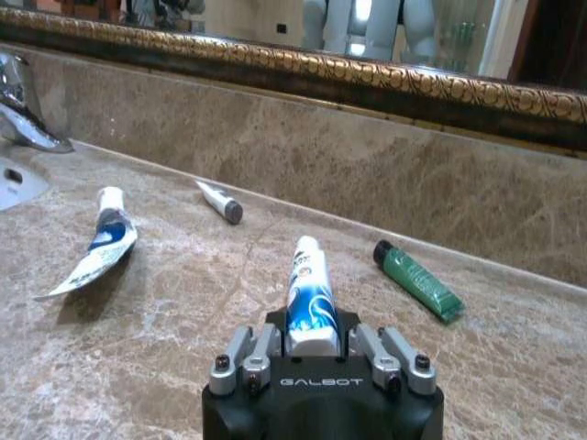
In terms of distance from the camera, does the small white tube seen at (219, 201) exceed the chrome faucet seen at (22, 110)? Nope.
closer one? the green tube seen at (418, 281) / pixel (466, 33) The green tube seen at (418, 281).
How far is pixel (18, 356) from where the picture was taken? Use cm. 18.7 cm.
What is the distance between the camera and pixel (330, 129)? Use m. 0.452 m.
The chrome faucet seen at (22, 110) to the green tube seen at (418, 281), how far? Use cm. 66.2 cm.
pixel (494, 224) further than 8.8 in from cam Yep.
